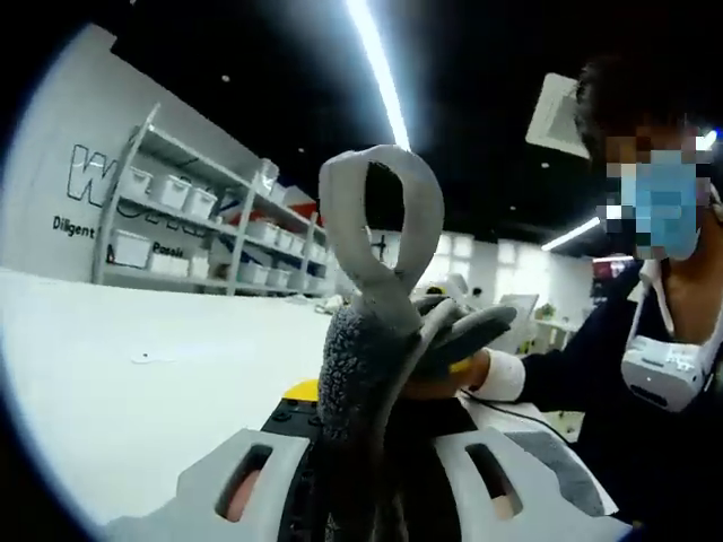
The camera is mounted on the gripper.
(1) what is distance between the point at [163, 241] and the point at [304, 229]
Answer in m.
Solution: 2.58 m
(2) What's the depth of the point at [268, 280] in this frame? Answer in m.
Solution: 3.29 m
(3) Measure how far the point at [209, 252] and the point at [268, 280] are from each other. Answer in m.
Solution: 1.00 m
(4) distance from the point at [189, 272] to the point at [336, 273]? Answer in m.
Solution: 3.75 m
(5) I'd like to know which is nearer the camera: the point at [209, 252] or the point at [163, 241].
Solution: the point at [163, 241]
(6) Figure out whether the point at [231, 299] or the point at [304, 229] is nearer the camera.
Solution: the point at [231, 299]
